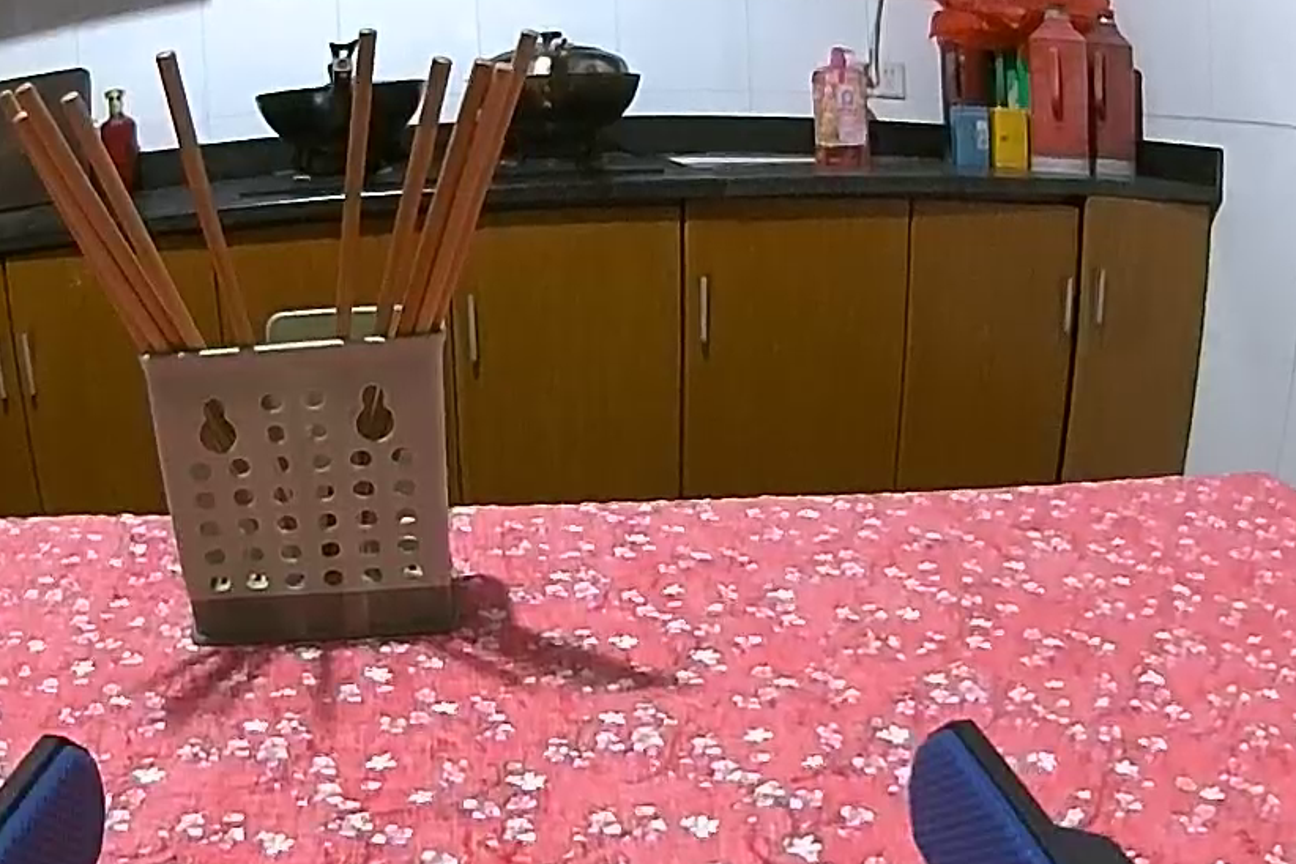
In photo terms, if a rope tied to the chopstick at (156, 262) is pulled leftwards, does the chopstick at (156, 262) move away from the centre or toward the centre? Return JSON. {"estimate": "away from the centre"}
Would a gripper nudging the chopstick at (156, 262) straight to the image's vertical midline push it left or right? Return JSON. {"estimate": "right"}
